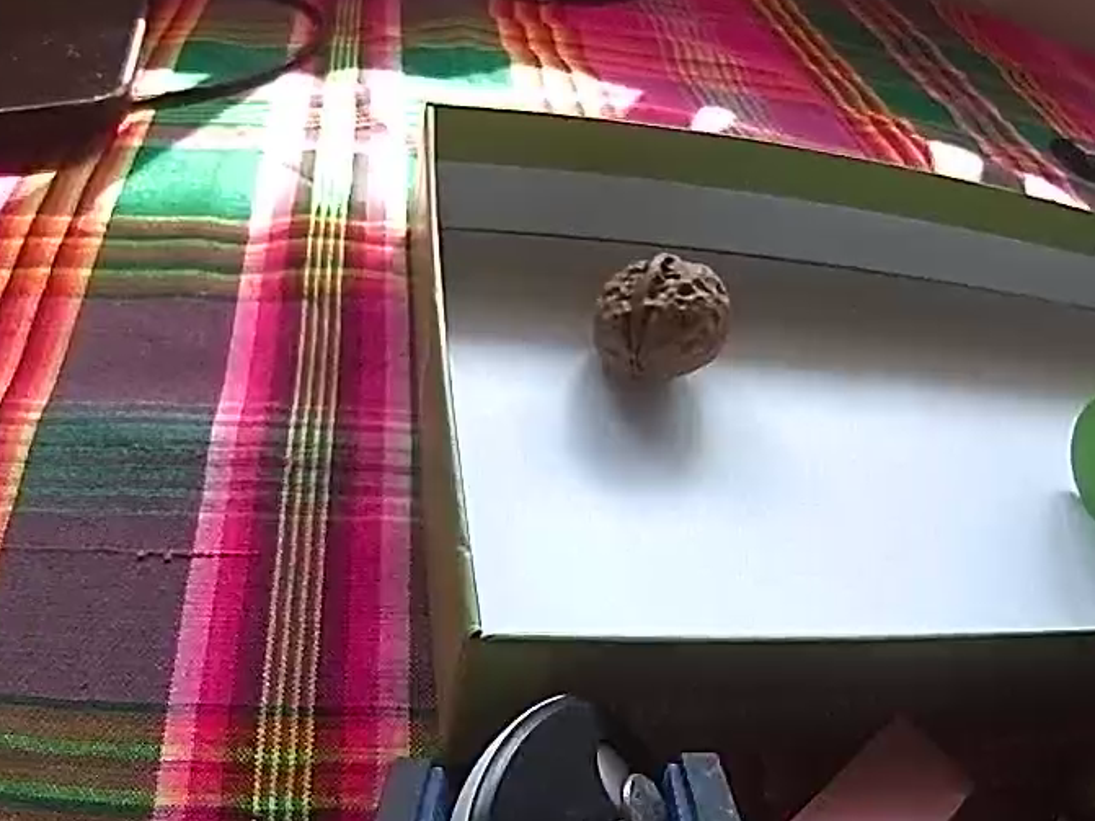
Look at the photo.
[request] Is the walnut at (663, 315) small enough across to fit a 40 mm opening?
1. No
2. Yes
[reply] 2
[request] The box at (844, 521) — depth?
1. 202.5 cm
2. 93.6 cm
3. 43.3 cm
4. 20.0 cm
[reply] 4
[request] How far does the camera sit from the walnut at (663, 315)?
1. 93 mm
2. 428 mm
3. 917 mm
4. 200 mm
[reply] 4
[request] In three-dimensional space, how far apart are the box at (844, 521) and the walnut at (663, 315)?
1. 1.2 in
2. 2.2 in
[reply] 2
